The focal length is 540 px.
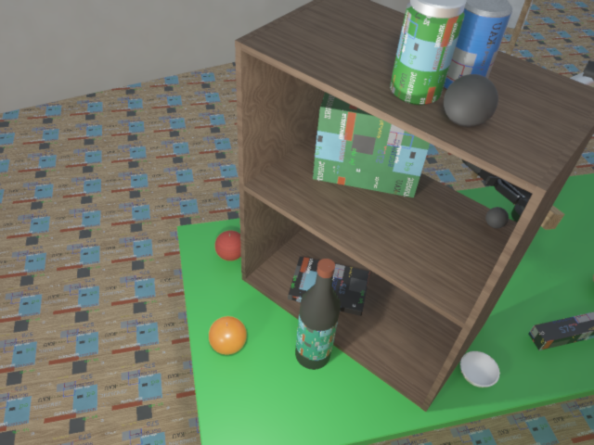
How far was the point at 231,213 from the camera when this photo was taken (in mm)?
2349

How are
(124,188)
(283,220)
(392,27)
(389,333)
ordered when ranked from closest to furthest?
(392,27)
(389,333)
(283,220)
(124,188)

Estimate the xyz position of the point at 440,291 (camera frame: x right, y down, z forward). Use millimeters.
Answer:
(238, 115, 892)

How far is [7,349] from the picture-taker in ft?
6.06

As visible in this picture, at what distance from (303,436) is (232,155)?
178.4 cm

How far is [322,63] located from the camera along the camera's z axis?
796mm

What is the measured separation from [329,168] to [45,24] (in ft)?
7.03

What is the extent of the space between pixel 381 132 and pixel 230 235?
484 millimetres

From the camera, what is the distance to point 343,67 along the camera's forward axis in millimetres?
792

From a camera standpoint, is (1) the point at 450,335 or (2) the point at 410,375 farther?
(1) the point at 450,335

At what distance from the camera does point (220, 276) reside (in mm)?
1272

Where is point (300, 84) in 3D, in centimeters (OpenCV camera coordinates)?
(0.6, -26.1, 102.0)

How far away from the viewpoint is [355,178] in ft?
3.41

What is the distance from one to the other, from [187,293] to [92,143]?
1.67 metres

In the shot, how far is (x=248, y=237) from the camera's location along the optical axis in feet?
3.82

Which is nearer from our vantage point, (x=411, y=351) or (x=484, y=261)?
(x=484, y=261)

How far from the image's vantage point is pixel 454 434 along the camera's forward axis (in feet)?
5.69
